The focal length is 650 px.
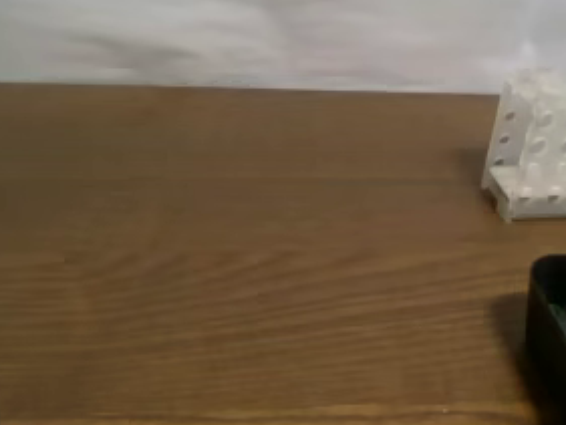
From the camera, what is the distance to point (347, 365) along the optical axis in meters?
0.34

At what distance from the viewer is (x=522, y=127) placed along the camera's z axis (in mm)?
422

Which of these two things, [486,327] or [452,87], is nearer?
[486,327]

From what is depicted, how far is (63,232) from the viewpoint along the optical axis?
427mm

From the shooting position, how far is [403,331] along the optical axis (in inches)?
14.31

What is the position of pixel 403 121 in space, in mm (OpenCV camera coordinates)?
(110, -82, 585)

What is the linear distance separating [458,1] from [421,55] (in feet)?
0.20

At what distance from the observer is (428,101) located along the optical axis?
2.042ft

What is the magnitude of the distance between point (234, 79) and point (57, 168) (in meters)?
0.21

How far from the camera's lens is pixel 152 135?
54.2 centimetres

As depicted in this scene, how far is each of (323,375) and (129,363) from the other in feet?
0.32

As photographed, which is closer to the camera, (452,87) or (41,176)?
(41,176)

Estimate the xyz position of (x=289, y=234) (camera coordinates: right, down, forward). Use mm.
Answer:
(4, 14, 433)

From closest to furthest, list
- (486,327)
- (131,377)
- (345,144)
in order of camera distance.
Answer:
(131,377)
(486,327)
(345,144)

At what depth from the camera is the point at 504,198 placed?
44.9cm

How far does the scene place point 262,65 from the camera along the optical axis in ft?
2.04

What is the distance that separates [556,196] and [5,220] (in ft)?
1.23

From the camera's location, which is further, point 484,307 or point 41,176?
point 41,176

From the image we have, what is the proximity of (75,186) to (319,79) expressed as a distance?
26.7 centimetres

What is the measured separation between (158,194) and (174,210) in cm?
2.3

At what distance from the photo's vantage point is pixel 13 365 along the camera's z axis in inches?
13.16

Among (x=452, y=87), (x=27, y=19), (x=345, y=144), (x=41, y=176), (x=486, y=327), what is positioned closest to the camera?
(x=486, y=327)

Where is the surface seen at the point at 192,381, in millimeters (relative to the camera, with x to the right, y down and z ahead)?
(-44, 83, 329)
